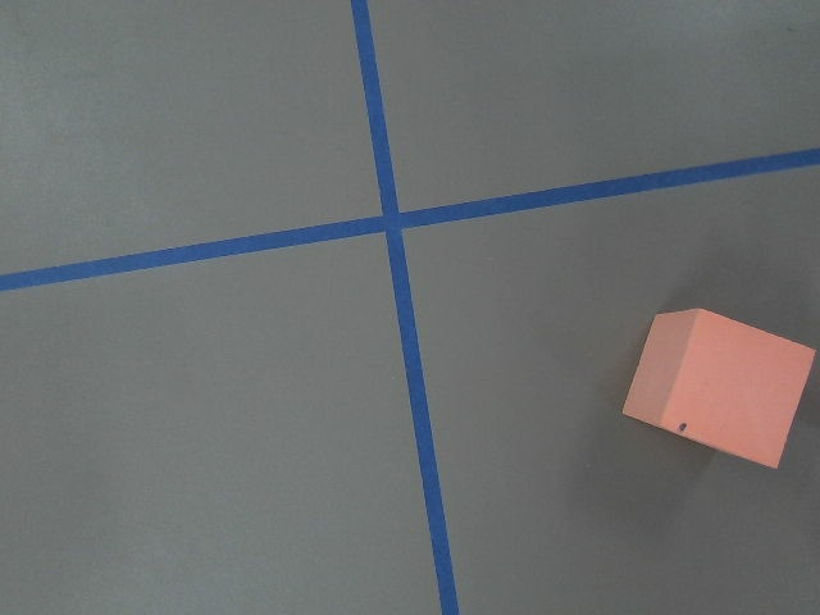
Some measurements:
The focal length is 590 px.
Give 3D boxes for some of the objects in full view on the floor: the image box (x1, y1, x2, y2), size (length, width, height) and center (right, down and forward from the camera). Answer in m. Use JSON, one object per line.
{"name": "pink cube", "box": [623, 309, 815, 468], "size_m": [0.063, 0.061, 0.062], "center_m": [0.159, 0.040, 0.320]}

